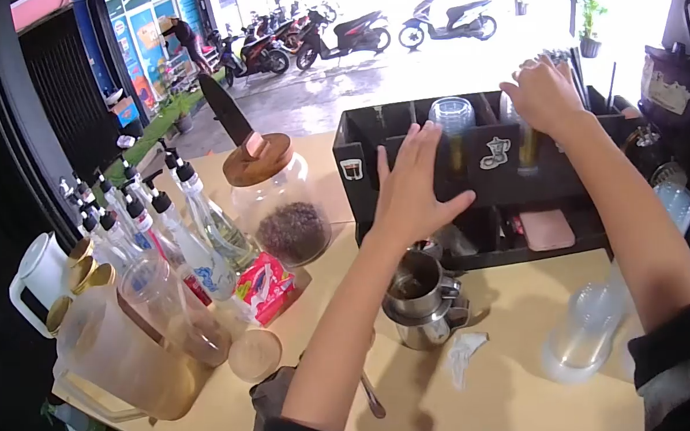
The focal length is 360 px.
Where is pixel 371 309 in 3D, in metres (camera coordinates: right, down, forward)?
(0.024, 0.090, 0.333)

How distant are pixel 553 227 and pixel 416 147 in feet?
0.929

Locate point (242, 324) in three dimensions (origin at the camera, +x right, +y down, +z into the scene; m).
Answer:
(-0.190, 0.189, 0.595)

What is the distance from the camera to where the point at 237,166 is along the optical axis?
1.764ft

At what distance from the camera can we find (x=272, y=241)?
2.044ft

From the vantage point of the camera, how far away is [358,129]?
0.535 metres

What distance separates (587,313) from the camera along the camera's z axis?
29.7cm

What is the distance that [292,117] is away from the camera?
171.67 inches

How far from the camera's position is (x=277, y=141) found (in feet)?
1.874

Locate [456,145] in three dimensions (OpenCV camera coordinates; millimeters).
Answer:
(152, -97, 464)

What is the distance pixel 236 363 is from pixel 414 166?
42.1 cm

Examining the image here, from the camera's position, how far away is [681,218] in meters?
0.271

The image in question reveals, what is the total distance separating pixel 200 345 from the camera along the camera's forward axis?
551 millimetres

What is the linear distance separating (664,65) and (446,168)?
1.088ft

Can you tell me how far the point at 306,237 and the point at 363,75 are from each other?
4819 millimetres

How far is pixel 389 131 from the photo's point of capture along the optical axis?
0.536m
